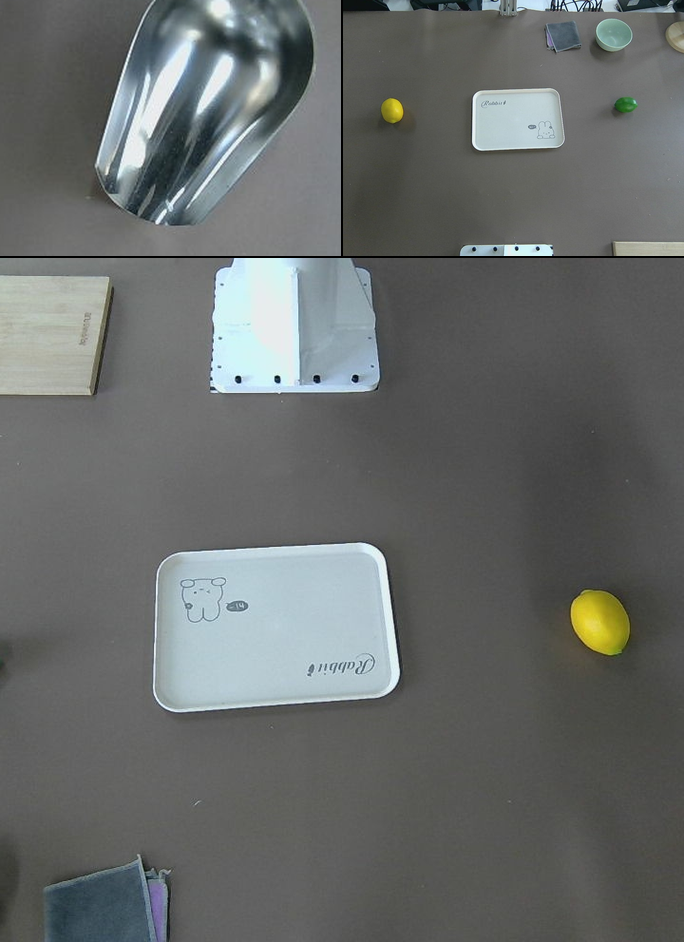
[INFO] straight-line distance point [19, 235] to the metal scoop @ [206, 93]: 13.7 cm.
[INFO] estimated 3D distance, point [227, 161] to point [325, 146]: 7.2 cm.
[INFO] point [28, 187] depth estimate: 34.0 cm.
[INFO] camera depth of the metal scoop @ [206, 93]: 34.0 cm.
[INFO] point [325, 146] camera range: 37.3 cm.
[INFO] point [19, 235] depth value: 33.5 cm.
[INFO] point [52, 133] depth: 34.7 cm.
